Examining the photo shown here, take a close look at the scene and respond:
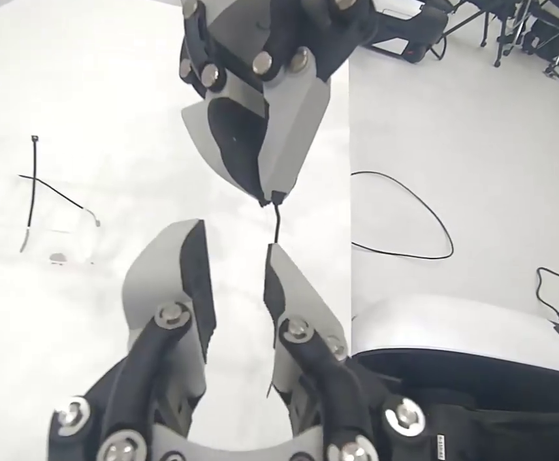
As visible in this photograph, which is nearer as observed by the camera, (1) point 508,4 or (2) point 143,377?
(2) point 143,377

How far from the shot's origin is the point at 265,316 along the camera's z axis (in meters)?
0.243

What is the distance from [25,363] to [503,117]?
258.1 centimetres

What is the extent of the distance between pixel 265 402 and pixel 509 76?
3288 millimetres

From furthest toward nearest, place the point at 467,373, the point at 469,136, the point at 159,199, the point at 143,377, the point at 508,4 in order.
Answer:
the point at 508,4, the point at 469,136, the point at 467,373, the point at 159,199, the point at 143,377

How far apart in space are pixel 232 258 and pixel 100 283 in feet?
0.356

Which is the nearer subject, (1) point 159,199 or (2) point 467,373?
(1) point 159,199

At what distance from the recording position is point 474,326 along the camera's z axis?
1.969 ft

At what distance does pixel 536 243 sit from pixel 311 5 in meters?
1.675

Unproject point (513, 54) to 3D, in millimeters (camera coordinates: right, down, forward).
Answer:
(2156, -1625, 3065)

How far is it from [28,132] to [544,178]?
2.199 metres

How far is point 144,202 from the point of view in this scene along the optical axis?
28.2cm

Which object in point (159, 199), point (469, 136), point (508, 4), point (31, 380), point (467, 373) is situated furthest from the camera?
point (508, 4)

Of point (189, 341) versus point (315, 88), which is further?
point (315, 88)

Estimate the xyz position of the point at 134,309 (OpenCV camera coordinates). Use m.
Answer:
(-0.041, 0.023, 0.084)

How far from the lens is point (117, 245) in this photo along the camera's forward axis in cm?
24.5

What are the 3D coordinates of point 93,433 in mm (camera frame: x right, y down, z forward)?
(-42, 46, 62)

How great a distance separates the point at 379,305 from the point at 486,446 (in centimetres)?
30.7

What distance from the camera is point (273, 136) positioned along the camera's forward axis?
11.8 centimetres

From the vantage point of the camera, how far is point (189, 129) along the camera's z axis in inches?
4.85

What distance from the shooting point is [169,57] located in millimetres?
457

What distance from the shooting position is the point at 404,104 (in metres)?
1.874

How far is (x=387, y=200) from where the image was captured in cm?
131.7
